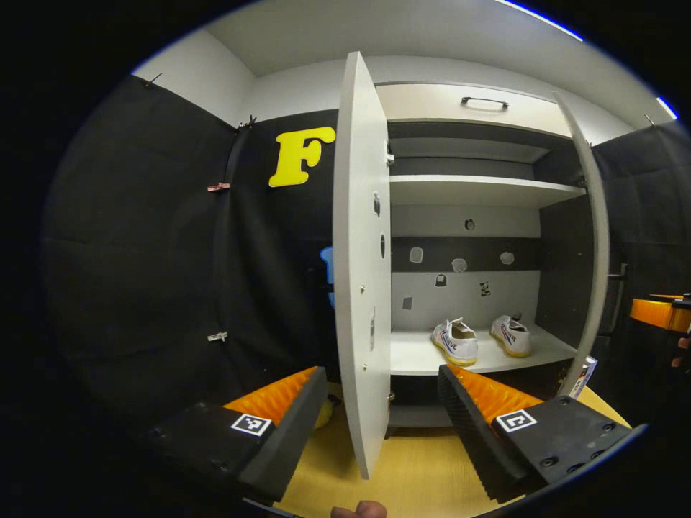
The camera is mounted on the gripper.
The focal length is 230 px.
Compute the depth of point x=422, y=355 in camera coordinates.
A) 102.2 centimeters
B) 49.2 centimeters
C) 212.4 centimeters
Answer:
B)
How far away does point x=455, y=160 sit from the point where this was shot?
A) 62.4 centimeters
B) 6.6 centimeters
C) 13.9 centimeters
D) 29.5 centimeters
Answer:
A)
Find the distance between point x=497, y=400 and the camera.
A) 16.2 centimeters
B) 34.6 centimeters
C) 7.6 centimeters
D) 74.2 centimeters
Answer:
C)
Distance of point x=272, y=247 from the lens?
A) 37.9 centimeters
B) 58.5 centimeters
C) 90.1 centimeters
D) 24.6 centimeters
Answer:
C)
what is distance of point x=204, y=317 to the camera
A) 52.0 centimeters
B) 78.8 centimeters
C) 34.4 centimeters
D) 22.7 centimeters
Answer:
B)
